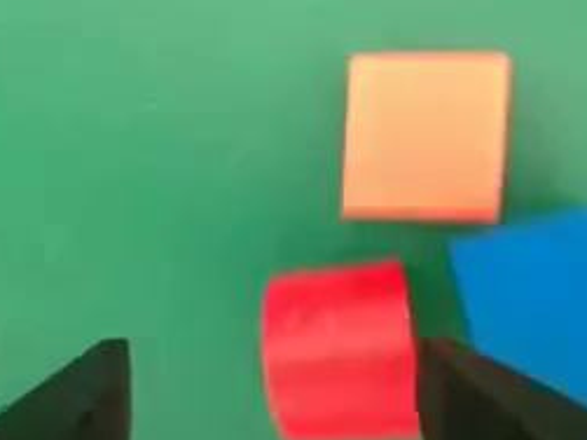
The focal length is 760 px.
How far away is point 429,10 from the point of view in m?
0.162

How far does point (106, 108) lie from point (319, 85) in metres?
0.050

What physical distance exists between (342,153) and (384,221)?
1.7cm

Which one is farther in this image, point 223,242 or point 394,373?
point 223,242

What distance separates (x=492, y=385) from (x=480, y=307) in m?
0.054

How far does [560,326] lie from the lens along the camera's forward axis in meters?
0.141

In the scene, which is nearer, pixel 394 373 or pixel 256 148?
pixel 394 373

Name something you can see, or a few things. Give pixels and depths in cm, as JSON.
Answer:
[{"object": "blue cube", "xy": [557, 303], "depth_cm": 14.0}, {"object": "orange-pink cube", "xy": [424, 134], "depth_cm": 15.0}]

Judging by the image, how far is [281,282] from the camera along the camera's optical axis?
159mm

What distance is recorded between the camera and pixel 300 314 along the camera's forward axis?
0.503 feet

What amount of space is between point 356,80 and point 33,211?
85 mm

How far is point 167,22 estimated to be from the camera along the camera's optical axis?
6.69 inches

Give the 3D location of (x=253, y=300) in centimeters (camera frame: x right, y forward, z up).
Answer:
(-1.0, 17.5, -1.9)

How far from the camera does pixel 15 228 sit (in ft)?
0.598

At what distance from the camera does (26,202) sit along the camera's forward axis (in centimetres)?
18.1

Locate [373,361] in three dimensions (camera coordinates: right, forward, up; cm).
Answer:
(1.5, 15.0, -2.7)

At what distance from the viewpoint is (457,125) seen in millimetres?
149
